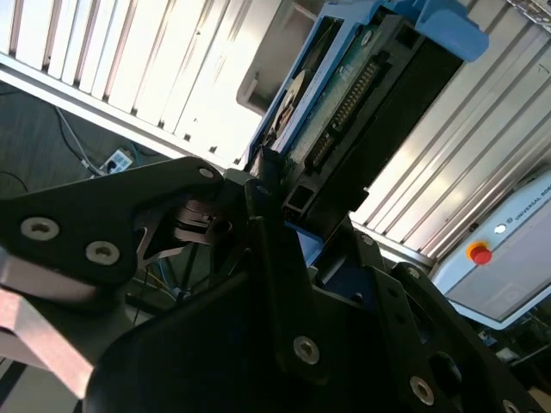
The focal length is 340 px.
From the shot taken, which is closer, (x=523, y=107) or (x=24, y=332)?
(x=24, y=332)

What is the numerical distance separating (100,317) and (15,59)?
518mm

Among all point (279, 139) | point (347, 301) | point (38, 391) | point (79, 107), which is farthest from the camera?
point (38, 391)

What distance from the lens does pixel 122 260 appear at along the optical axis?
2.80 inches

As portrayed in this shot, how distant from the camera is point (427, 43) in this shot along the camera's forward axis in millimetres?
97

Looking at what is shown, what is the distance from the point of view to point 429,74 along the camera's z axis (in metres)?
0.100

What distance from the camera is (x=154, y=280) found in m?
1.682

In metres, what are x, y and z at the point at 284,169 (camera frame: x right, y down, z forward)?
(0.004, -0.014, 0.141)

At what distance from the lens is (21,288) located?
65 millimetres

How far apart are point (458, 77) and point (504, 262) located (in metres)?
0.327

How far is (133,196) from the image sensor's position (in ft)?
0.292

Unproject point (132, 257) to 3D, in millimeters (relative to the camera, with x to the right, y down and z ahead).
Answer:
(-30, 12, 73)

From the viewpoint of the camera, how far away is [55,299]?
0.217 feet

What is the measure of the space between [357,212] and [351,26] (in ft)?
1.498

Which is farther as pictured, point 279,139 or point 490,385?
point 279,139

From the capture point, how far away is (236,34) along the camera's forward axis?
16.76 inches

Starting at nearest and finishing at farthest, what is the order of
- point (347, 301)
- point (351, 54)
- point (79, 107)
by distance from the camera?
point (347, 301), point (351, 54), point (79, 107)

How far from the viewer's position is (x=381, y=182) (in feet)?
1.755

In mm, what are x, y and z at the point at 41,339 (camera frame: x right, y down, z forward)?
(-46, 27, 66)

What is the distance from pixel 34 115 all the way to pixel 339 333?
160.2 centimetres

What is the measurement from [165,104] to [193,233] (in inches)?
16.02

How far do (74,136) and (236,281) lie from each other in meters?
1.527

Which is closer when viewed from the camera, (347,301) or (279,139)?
(347,301)
